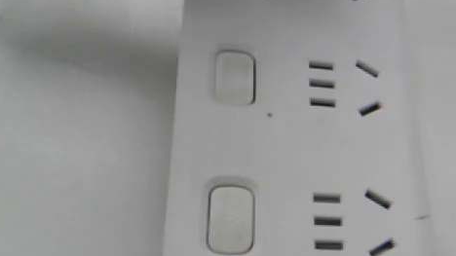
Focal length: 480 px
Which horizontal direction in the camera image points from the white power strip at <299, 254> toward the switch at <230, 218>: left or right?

Left

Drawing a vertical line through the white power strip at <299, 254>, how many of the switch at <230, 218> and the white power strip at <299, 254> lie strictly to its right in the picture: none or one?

None

